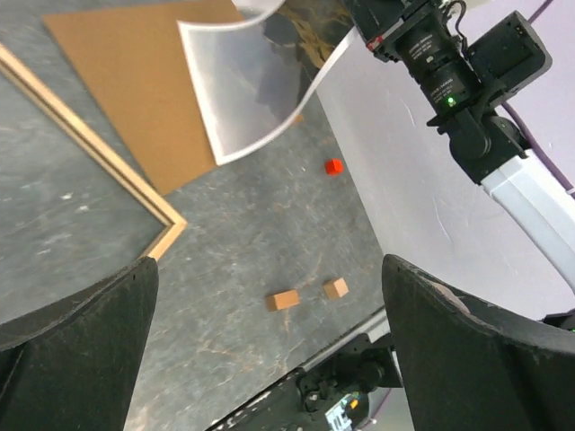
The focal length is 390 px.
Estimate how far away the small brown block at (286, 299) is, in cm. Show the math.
Real size ≈ 5.4 cm
Endpoints: (268, 305), (298, 296)
Apparent size = √((298 − 268)² + (305 − 296)²) = 31 px
Distance = focal length × real size / apparent size = 390 × 5.4 / 31 = 67.9 cm
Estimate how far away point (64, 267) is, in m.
0.47
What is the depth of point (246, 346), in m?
0.59
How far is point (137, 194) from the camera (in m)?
0.55
